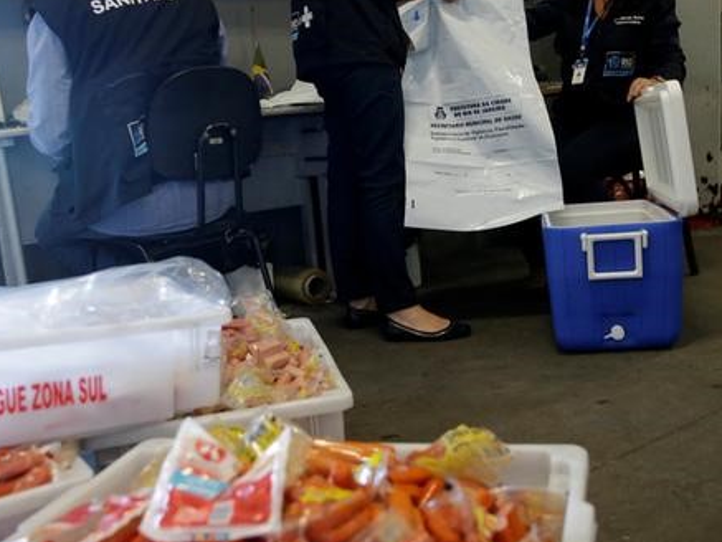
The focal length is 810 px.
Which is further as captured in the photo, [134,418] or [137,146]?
[137,146]

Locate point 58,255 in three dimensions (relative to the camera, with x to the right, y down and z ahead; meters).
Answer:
(-0.65, -0.04, 1.76)

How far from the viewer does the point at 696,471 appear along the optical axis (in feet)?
3.91

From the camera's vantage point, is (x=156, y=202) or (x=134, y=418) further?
(x=156, y=202)

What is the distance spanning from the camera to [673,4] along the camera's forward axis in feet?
7.39

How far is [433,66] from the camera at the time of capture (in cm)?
194

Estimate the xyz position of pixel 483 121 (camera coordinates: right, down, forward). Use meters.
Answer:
(0.29, -0.35, 1.89)

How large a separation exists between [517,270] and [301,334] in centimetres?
171

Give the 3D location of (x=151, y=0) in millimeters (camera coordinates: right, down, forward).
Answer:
(-433, -558, 1652)

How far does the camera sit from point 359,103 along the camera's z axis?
1.87 meters

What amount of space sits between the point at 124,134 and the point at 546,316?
119 cm

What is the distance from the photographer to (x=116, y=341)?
0.86 meters

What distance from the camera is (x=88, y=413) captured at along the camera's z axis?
2.83 feet

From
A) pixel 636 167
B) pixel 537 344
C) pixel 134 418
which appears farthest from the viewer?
pixel 636 167

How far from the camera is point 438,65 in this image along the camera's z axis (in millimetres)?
1937

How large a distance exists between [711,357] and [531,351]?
1.25ft

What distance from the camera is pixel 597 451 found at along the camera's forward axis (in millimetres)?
1292

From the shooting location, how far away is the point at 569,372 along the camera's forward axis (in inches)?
66.9

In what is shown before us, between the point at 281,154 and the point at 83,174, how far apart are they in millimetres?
1056

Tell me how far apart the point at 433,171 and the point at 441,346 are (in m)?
0.42

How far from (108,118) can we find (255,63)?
1.22 metres

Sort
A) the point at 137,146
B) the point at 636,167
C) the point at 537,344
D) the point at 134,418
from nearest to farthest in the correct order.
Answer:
the point at 134,418, the point at 137,146, the point at 537,344, the point at 636,167
